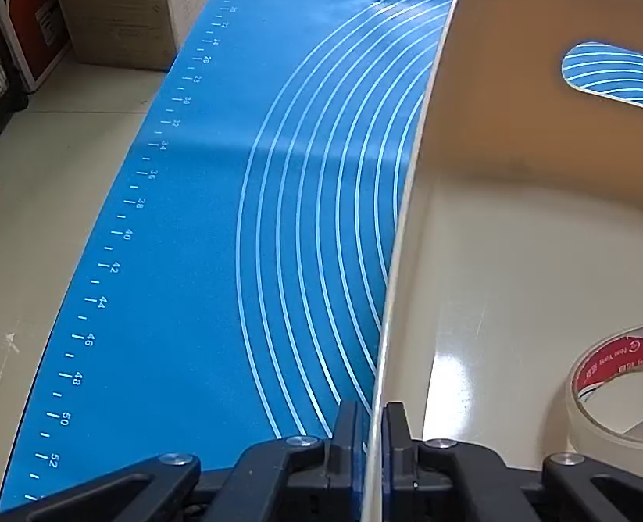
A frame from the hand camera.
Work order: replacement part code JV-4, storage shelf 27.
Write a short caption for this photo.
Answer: Gripper gripping a bin's edge over a blue mat
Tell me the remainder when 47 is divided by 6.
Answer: The remainder is 5.
If I'm looking through this camera, how far away is the point at <535, 284>? (in centimetres) No need to be exact. Just the number.
Answer: 27
How far does the blue mat located at <248, 202> sit from the point at <590, 436>? (in centimetres) No need to be exact. Just the number.
Answer: 20
Depth to the point at <144, 515>, please. (in centimetres) No need to be exact. Just the number.
Answer: 7
is the point at <590, 436> nearer to camera compared to the blue mat located at <248, 202>
Answer: Yes
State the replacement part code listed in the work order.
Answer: JV-4
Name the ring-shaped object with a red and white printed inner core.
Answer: A roll of tape
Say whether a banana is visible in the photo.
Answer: No, there is no banana in the photo.
